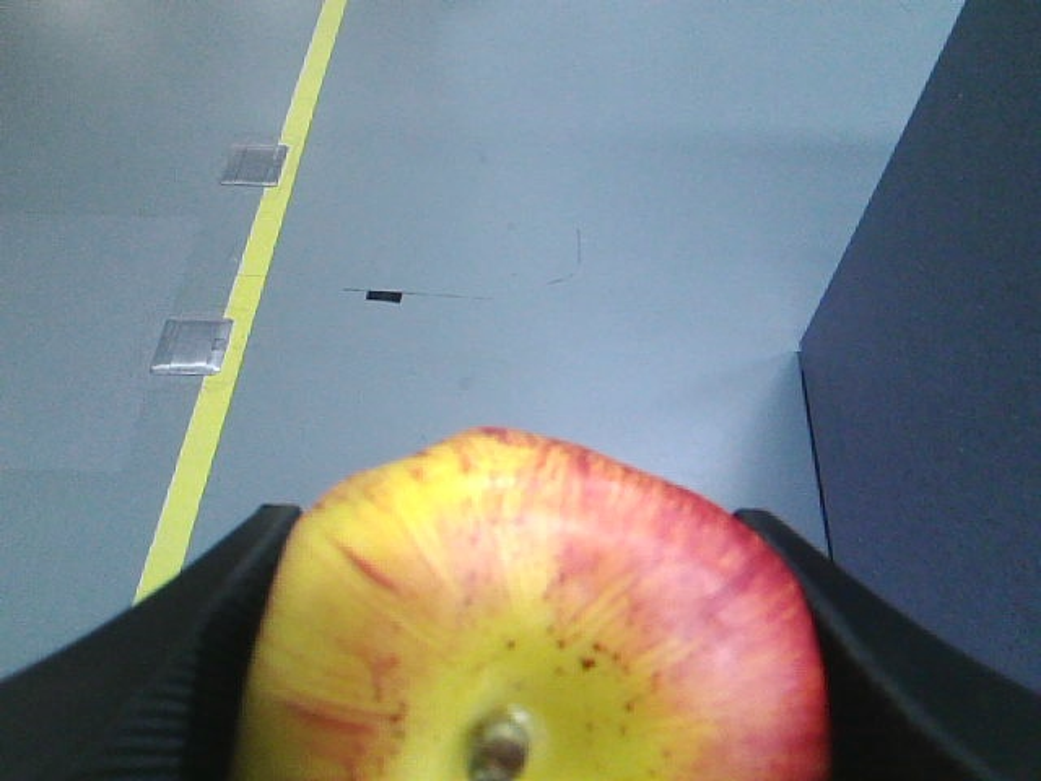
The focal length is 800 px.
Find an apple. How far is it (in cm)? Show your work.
Location: (505, 606)
Endpoints: (269, 604), (804, 604)
Span in the image = 804 - 269 = 535 px
True span ~ 6.4 cm
Distance from the camera = focal length * true span / span in the image = 800 * 6.4 / 535 = 9.6 cm
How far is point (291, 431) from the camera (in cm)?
130.9
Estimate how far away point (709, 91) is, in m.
1.74
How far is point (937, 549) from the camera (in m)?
0.86
